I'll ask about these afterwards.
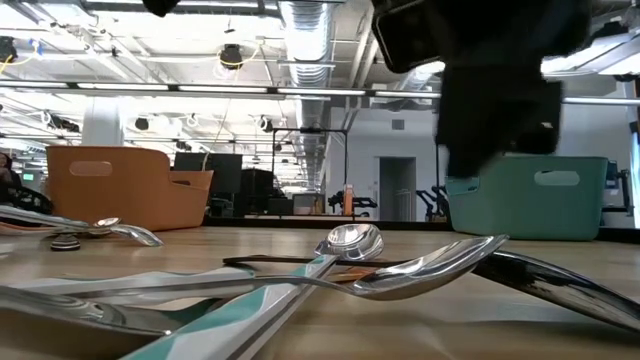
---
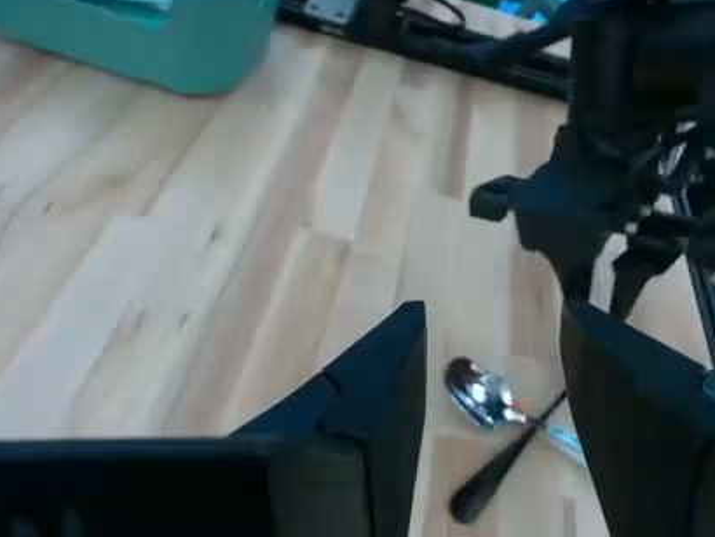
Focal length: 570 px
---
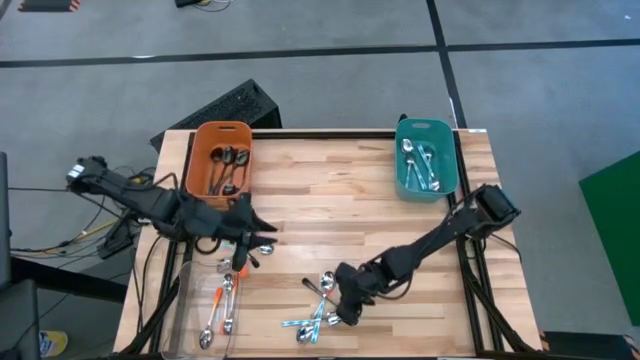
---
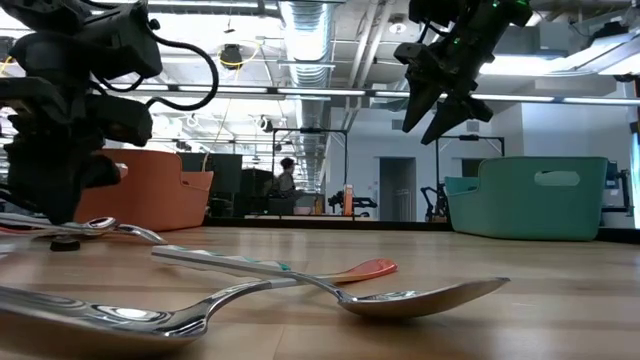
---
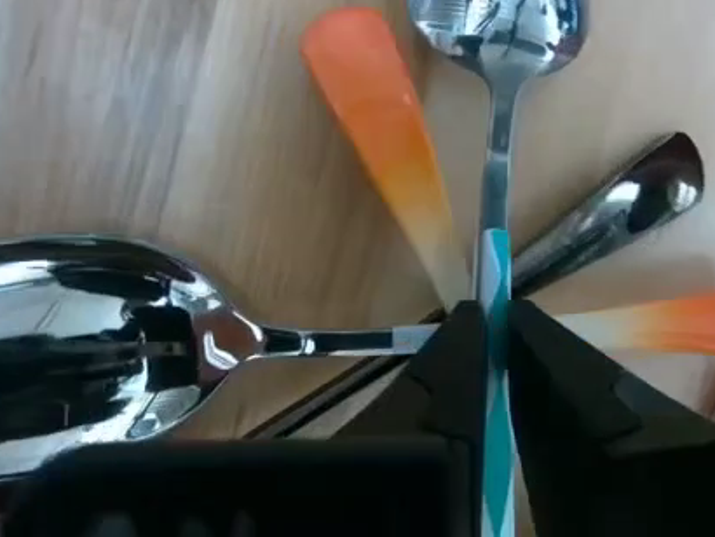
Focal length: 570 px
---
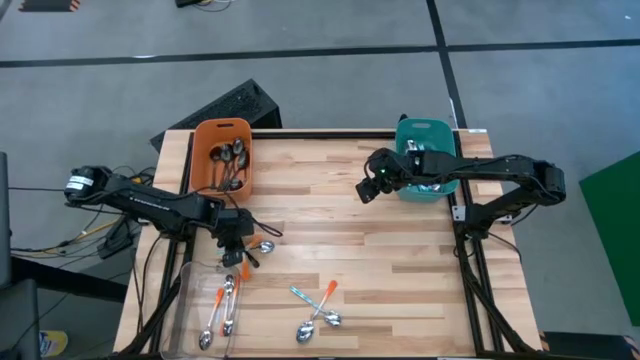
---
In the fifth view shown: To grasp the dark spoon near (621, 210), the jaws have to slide right.
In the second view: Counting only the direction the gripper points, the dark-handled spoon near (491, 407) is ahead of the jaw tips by 22.5 centimeters.
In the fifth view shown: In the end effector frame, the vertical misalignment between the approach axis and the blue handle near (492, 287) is 1.2 centimeters up.
